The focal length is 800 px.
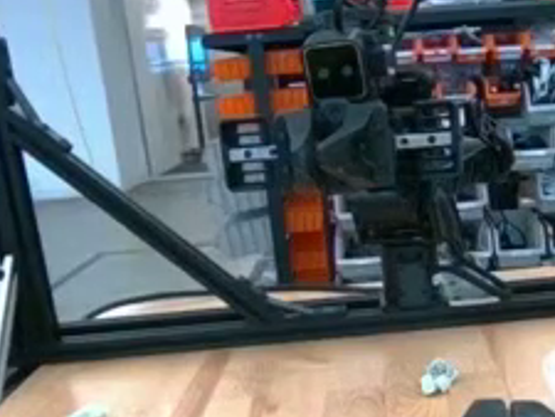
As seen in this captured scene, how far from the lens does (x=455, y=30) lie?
2357mm

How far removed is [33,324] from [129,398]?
0.508 feet

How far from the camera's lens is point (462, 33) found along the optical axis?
92.80 inches

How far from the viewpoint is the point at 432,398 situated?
585 millimetres

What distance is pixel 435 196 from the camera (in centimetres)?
71.9

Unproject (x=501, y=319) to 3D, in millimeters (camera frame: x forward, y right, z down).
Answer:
(734, 213, 104)

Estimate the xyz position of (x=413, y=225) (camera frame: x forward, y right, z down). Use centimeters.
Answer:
(73.6, 12.6, 1.6)

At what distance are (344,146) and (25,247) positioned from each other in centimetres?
34.6

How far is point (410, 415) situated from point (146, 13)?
5.136 meters

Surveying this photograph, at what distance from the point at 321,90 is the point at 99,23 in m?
5.039

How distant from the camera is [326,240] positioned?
2.686 metres

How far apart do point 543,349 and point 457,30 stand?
1848 millimetres

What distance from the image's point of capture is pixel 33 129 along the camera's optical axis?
76.5 centimetres

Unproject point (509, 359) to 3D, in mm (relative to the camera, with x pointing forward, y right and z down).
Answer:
(641, 193, 125)

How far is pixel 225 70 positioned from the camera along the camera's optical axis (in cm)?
273.4

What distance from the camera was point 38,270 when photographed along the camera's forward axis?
0.784 metres

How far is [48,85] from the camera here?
214.77 inches
